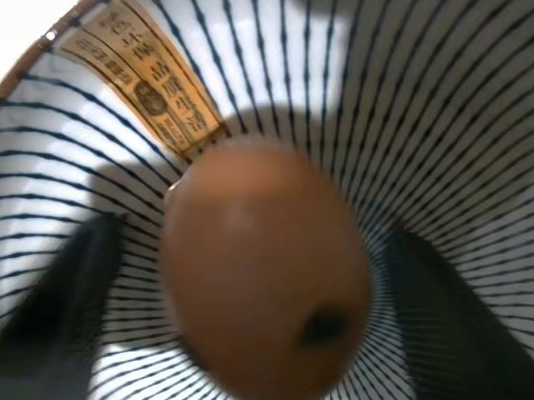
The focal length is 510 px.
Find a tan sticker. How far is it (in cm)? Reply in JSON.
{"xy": [120, 44], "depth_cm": 10.1}
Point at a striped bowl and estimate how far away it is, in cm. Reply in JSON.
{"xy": [490, 100], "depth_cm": 11.1}
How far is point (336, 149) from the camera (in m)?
0.118
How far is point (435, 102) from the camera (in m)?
0.112
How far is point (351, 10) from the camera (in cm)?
10.1
